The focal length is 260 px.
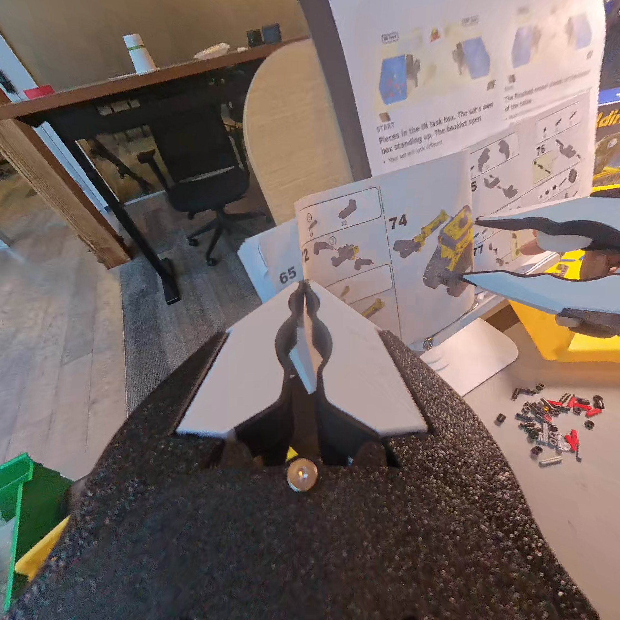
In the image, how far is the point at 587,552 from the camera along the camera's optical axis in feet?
0.784

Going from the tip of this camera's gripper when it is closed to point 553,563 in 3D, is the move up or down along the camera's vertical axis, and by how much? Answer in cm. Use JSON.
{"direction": "down", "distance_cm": 5.8}

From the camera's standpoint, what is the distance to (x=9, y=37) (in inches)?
78.89

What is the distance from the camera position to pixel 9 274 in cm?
224.3

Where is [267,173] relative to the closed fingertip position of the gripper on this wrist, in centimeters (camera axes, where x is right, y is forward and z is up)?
(-2.7, 1.0, 7.1)

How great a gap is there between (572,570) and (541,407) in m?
0.155

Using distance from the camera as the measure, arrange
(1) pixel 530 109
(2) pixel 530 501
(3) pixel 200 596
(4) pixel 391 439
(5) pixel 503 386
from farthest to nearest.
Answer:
(5) pixel 503 386
(2) pixel 530 501
(1) pixel 530 109
(4) pixel 391 439
(3) pixel 200 596

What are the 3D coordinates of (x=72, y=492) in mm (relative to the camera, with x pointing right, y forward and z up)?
(-273, 300, -211)

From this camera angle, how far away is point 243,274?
1753mm

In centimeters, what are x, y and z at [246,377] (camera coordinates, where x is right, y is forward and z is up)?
(-1.9, 7.8, -2.0)

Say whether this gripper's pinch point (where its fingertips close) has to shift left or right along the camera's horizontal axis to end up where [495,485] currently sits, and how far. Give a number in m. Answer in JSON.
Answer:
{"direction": "right", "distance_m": 0.039}

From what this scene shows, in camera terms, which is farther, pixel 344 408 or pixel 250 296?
pixel 250 296

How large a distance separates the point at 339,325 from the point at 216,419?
2.11 inches

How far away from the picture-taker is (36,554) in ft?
0.716

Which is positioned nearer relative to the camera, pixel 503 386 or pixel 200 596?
pixel 200 596

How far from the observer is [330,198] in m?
0.152

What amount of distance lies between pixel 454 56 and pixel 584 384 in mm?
402

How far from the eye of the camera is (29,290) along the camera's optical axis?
2.005 metres

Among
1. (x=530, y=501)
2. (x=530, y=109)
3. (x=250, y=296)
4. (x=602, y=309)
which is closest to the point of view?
(x=602, y=309)

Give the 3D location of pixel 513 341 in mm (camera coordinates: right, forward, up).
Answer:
(305, 390, -48)

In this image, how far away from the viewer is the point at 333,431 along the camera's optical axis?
2.93 inches

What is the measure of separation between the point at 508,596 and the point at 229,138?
7.239 feet

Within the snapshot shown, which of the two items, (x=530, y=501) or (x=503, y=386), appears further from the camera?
(x=503, y=386)

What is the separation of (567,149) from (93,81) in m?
3.513

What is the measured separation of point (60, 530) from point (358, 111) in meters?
0.412

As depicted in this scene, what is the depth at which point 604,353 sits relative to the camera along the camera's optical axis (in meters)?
0.313

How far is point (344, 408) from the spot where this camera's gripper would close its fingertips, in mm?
93
